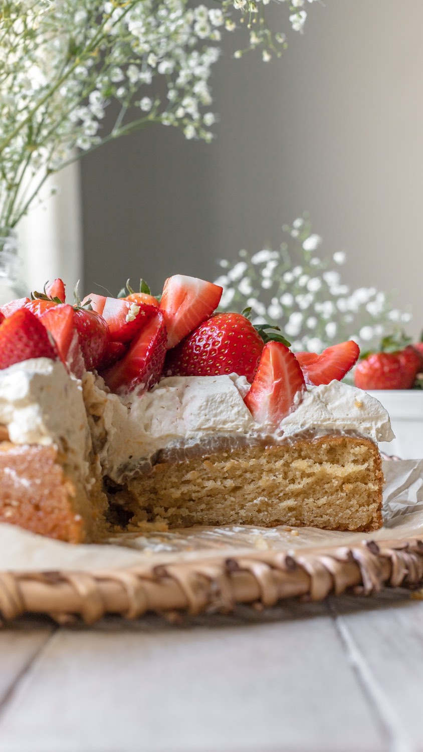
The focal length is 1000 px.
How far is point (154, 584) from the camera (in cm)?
22.9
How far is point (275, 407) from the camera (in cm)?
31.2
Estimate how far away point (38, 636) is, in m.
0.229
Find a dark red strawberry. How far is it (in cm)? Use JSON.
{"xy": [217, 349], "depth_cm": 32.3}
